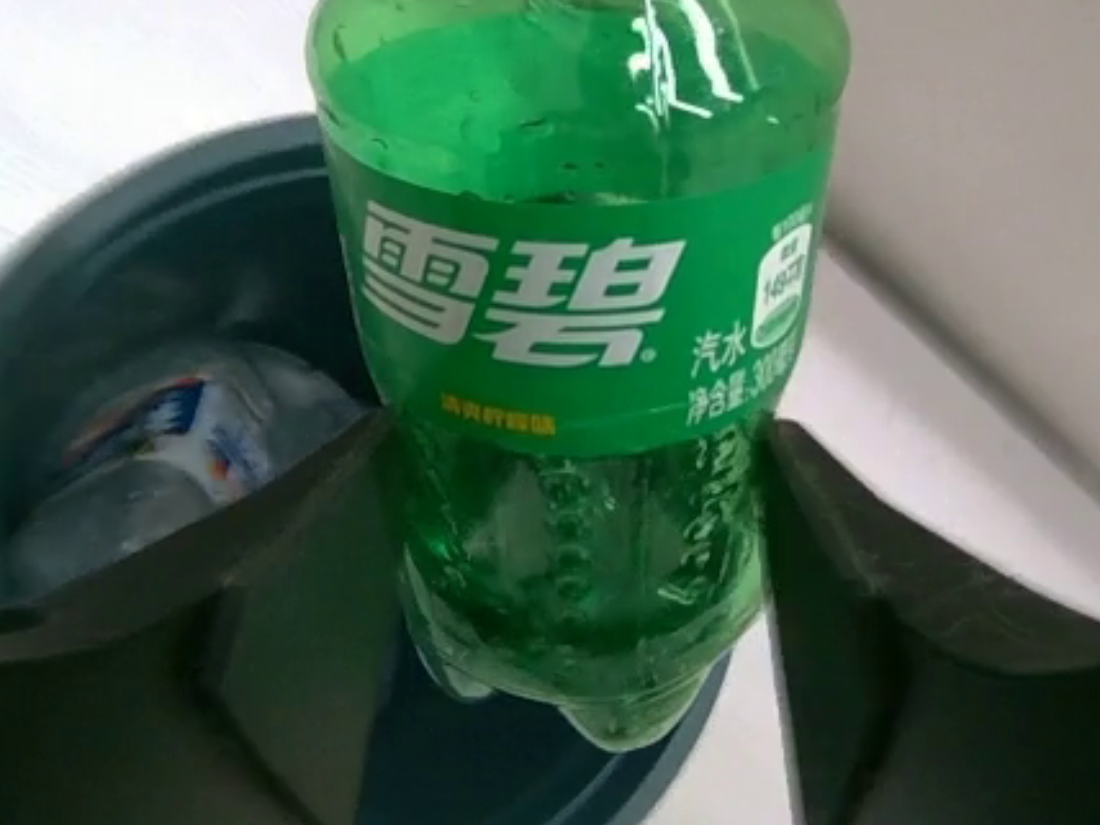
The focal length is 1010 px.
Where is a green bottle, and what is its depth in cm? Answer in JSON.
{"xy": [576, 57], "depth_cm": 9.7}
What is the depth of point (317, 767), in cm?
11.2
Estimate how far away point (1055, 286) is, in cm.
64.8
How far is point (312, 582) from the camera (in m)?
0.110
